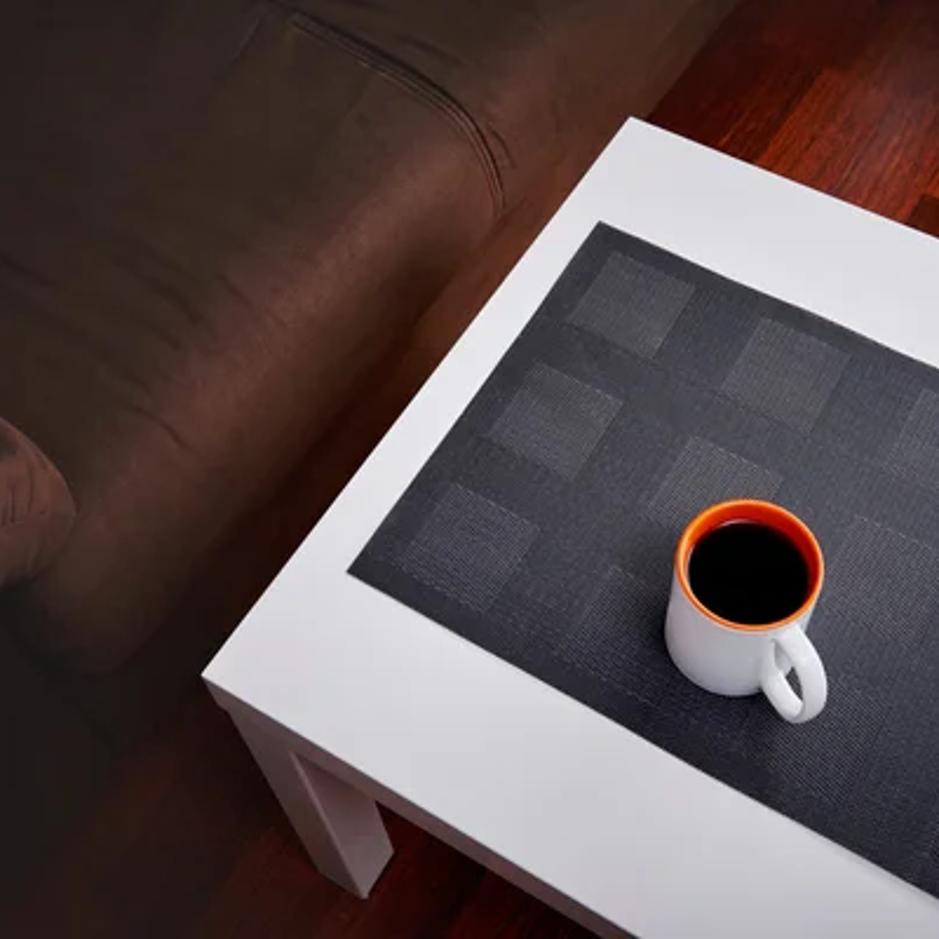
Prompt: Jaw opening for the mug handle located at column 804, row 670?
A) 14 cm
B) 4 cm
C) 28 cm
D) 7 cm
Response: B

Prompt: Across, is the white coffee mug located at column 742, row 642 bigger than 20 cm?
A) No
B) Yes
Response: A

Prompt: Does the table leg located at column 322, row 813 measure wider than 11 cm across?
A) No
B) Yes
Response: A

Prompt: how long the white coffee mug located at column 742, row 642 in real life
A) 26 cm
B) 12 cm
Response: B

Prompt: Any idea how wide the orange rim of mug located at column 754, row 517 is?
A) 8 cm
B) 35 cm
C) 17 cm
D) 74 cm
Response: A

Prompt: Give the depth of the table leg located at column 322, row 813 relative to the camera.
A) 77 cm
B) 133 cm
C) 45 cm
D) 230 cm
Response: B

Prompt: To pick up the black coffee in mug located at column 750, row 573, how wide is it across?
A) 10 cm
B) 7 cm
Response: B

